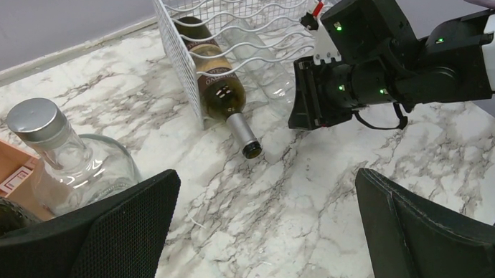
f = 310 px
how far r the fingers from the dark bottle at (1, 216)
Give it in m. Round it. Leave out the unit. 0.21
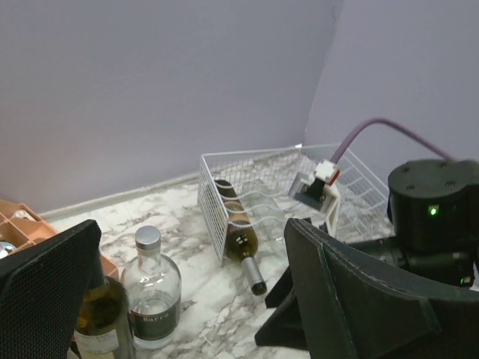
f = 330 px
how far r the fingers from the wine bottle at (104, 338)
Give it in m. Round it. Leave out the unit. 0.30
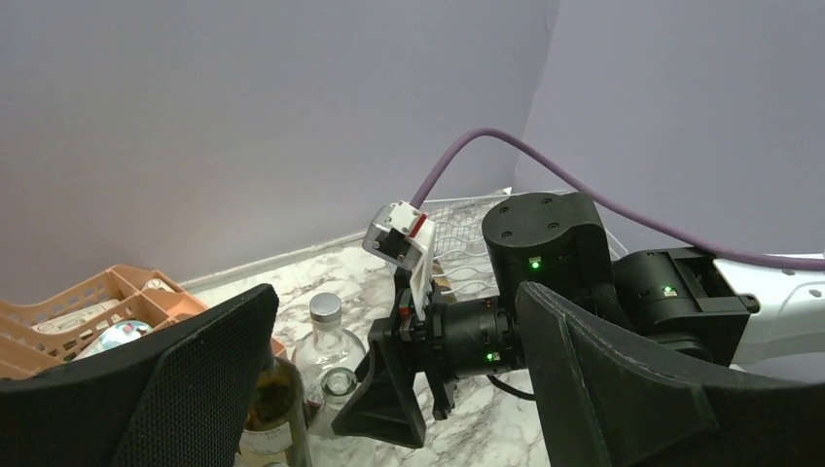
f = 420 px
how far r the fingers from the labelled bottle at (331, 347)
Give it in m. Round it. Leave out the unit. 0.35
